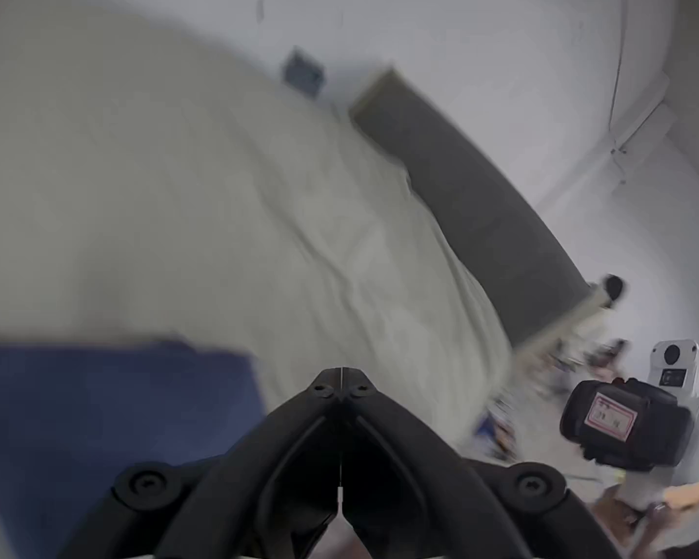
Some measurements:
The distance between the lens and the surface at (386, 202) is 27.4 in.
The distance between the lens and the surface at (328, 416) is 3.2 in.
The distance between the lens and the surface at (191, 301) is 9.3 in.
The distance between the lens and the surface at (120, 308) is 7.0 in.
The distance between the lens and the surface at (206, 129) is 14.2 in.
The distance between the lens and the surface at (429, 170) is 33.2 in.
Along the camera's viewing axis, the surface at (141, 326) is 7.4 in out.
